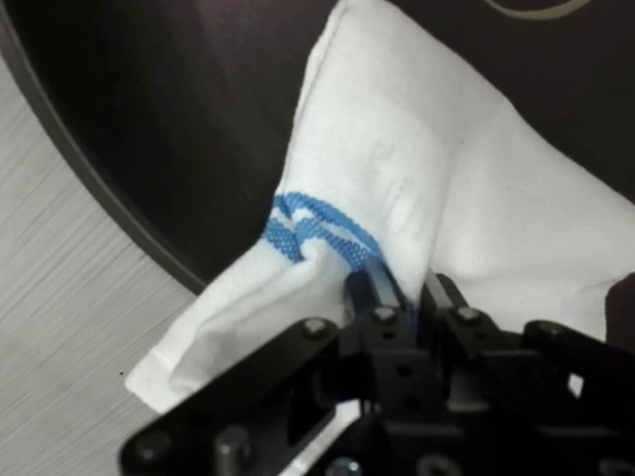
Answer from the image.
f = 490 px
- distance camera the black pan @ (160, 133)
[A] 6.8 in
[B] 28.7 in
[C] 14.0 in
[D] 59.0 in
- A
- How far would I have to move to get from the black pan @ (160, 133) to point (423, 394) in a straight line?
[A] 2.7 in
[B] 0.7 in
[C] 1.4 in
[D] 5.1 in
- D
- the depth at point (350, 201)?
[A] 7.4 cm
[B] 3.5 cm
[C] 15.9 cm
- C
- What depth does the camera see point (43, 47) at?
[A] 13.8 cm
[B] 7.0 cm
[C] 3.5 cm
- A
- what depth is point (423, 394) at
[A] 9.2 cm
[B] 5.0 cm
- A
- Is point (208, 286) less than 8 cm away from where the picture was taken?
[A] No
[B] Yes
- A
